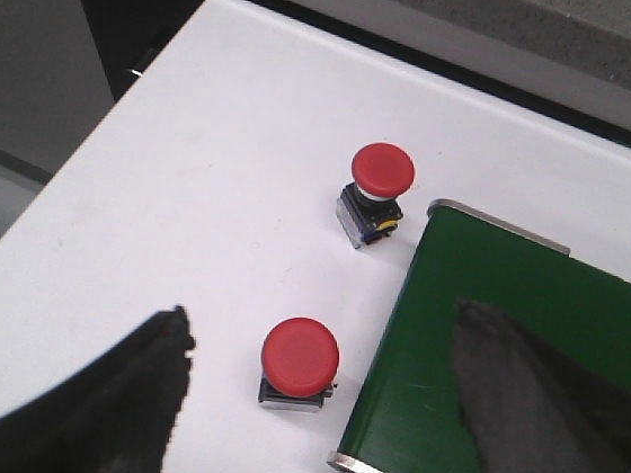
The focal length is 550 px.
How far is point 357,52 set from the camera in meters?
0.47

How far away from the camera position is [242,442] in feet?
1.06

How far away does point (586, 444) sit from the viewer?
0.247ft

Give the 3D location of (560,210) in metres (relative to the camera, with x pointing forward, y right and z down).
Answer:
(0.411, 0.182, -0.020)

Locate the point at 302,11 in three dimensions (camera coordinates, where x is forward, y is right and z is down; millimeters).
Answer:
(475, -11, -195)

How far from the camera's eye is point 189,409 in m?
0.33

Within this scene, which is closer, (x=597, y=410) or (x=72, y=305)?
(x=597, y=410)

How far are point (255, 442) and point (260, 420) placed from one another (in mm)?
12

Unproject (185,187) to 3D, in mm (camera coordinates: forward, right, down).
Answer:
(393, -92, -35)

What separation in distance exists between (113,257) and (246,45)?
0.689ft

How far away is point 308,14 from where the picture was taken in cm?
47.5

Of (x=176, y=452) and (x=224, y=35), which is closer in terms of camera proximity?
(x=176, y=452)

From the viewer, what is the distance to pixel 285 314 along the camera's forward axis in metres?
0.36

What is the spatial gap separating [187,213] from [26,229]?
103mm

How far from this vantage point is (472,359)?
0.11 meters

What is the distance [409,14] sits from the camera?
1.405 feet

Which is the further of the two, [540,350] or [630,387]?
[630,387]

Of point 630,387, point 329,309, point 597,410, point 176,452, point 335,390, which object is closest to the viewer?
point 597,410

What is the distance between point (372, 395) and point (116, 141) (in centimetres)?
26.2

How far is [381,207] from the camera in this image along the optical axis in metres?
0.35

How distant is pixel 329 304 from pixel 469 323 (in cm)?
24.8

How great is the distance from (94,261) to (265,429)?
6.04 inches

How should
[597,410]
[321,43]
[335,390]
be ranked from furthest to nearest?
[321,43]
[335,390]
[597,410]
